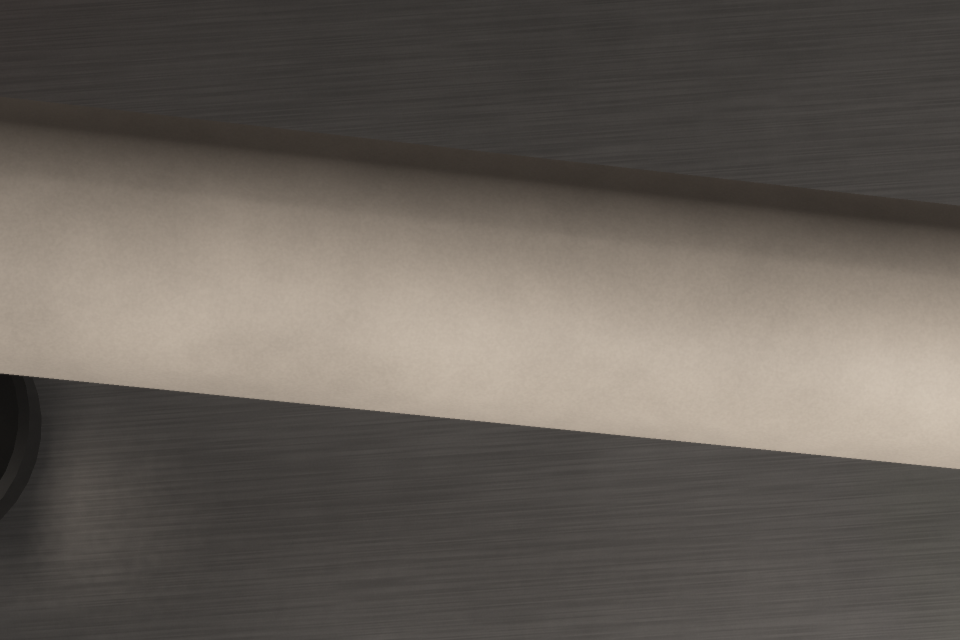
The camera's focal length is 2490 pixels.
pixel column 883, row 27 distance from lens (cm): 112
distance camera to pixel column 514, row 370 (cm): 59
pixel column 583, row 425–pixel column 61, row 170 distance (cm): 14
